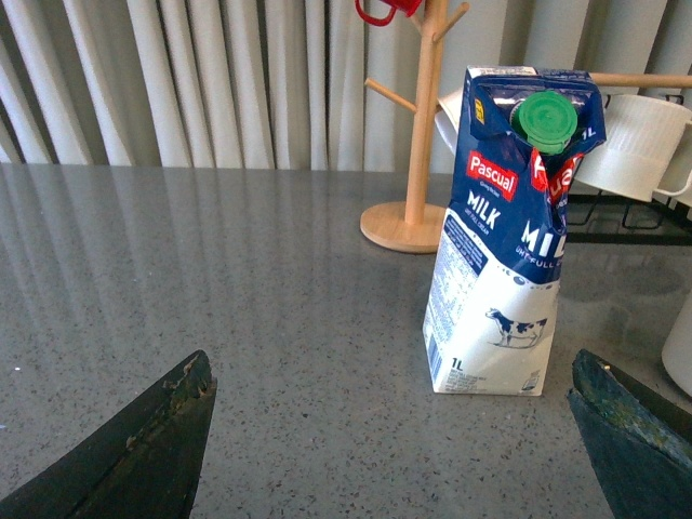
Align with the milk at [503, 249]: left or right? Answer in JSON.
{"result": "right"}

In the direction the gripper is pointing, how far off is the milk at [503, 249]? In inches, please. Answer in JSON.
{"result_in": 5.1}

